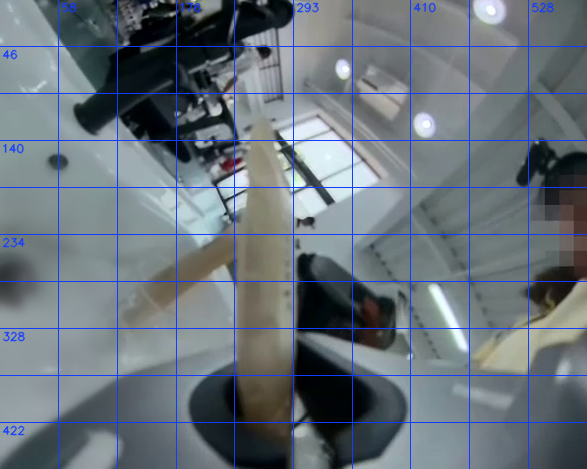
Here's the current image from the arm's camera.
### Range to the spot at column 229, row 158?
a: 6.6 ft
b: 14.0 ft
b

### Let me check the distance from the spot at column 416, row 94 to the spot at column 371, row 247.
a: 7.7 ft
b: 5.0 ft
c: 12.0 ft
c

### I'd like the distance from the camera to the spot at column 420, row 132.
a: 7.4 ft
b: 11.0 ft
b

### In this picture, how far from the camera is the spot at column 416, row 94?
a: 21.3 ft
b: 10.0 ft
b

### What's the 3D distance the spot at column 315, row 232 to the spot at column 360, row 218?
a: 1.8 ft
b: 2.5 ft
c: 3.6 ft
c

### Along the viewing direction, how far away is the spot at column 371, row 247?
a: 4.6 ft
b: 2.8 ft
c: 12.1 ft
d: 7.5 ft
c

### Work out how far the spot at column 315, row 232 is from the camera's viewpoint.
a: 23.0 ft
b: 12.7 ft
b

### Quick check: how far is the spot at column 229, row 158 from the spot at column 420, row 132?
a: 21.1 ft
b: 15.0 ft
b

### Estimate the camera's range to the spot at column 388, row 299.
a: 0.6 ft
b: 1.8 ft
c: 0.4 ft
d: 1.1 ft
a

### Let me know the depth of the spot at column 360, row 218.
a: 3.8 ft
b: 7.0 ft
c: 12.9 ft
c

